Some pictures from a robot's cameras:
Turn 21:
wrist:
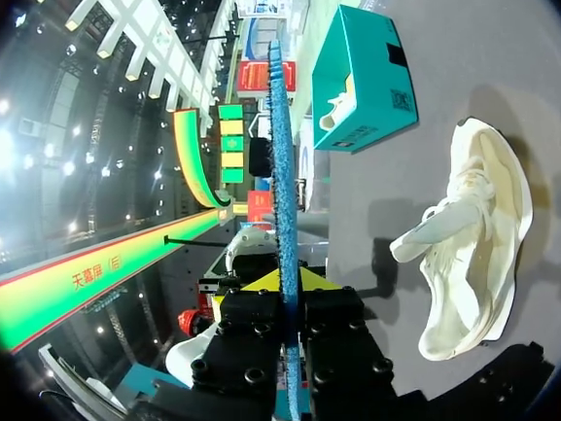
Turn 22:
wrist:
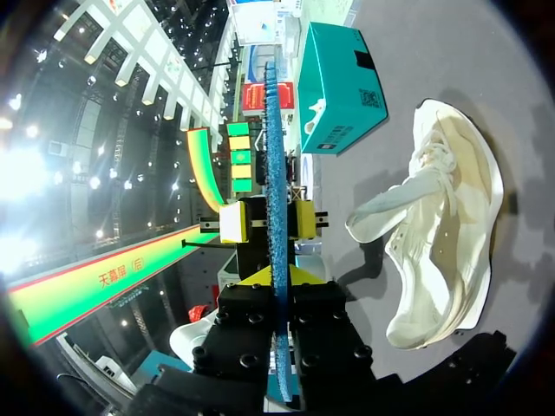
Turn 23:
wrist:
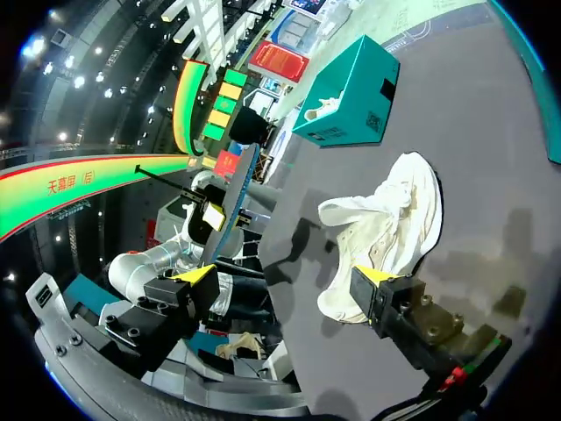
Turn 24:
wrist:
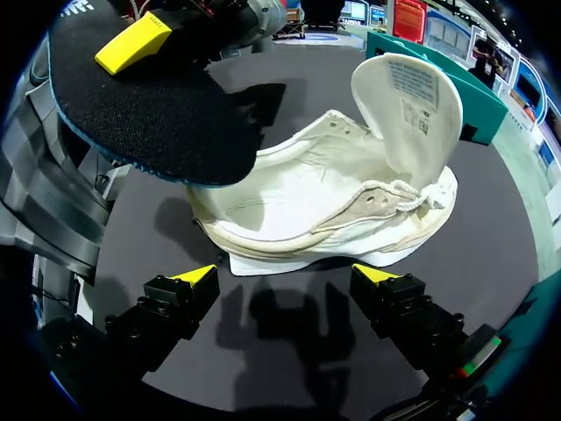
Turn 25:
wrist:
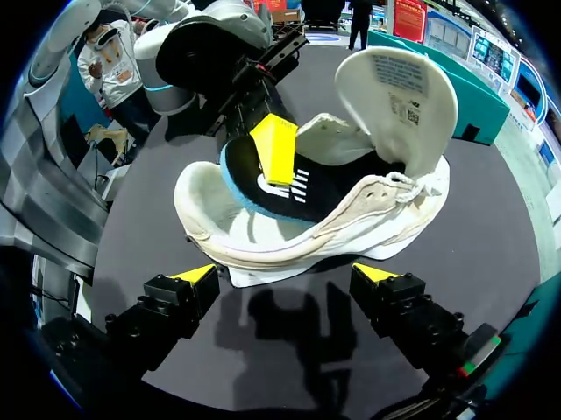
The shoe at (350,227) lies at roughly 10.5 cm from the camera.
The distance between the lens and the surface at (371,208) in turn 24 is 10.2 cm.
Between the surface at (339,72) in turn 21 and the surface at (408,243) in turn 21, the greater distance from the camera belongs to the surface at (339,72) in turn 21.
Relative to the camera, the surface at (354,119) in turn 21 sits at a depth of 34.7 cm.
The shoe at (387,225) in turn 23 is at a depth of 20.7 cm.
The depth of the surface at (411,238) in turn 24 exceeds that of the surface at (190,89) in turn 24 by 5.6 cm.
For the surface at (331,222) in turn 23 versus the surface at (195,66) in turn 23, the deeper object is the surface at (195,66) in turn 23.
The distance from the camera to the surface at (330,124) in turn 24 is 13.0 cm.
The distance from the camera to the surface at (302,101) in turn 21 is 535.6 cm.
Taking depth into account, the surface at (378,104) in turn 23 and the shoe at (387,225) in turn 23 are 32.8 cm apart.
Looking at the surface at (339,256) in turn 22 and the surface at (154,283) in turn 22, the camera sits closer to the surface at (339,256) in turn 22.
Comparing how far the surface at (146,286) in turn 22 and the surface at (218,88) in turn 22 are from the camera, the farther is the surface at (218,88) in turn 22.
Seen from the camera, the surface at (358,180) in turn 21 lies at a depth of 62.1 cm.
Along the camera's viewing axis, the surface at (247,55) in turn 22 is 627.9 cm out.
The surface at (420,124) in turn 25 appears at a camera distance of 8.4 cm.
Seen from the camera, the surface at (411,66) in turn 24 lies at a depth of 6.0 cm.
